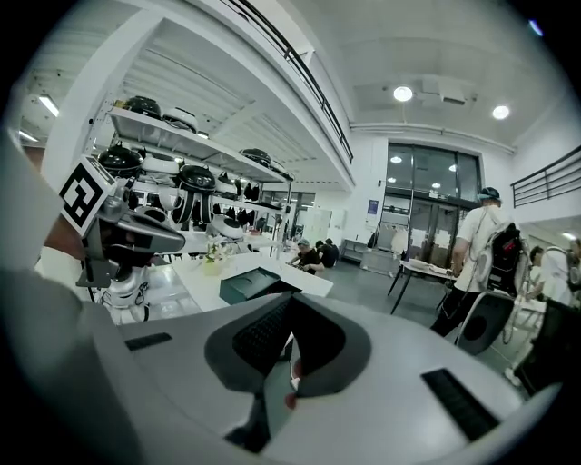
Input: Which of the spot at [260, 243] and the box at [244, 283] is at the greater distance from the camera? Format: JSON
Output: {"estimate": "spot at [260, 243]"}
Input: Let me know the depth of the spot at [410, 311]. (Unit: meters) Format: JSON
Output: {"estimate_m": 1.65}
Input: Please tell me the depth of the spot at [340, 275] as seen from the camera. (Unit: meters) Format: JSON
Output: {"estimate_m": 3.11}
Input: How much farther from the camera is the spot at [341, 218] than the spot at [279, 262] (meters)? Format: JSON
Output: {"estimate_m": 3.35}
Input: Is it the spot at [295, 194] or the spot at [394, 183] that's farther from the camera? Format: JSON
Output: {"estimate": "spot at [295, 194]"}
